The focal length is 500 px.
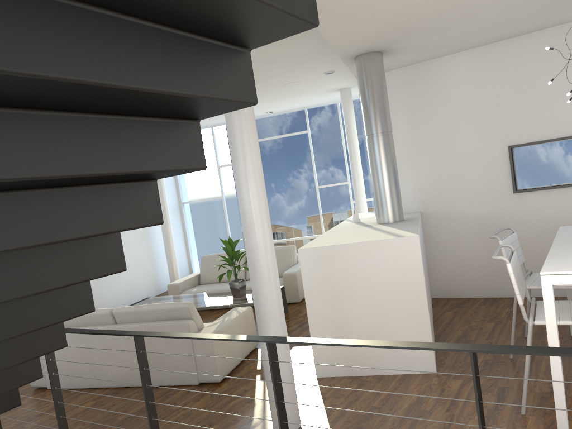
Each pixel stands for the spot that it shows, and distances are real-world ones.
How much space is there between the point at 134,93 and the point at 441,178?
3.84 m

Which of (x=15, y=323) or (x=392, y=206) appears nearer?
(x=15, y=323)

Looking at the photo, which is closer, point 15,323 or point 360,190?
point 15,323

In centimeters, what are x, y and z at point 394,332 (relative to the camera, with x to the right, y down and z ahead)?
(66, 64, 303)

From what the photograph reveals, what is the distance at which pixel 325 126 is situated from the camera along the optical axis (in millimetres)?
7456

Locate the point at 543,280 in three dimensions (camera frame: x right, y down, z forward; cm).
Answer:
(107, 22, 205)

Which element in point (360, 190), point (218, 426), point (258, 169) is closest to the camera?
point (258, 169)

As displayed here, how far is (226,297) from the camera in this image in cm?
482

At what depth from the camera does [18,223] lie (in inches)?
54.0

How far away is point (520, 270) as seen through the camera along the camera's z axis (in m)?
2.60

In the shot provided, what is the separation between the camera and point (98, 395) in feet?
11.4

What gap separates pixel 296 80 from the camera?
541 cm

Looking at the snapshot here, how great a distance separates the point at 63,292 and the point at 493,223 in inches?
143

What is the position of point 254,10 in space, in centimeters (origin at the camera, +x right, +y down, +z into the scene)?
(-8, -53, 121)

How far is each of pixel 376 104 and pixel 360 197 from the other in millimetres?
2547

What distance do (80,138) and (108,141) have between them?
9 cm

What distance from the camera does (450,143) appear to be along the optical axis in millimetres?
4476

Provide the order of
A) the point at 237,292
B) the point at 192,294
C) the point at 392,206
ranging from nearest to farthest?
the point at 392,206
the point at 237,292
the point at 192,294

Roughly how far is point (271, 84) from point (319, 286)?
9.94 ft

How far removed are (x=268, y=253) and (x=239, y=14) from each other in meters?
1.42

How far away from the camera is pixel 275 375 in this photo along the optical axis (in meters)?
1.75

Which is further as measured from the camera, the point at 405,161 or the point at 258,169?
the point at 405,161

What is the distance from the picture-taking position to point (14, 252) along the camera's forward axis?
160cm
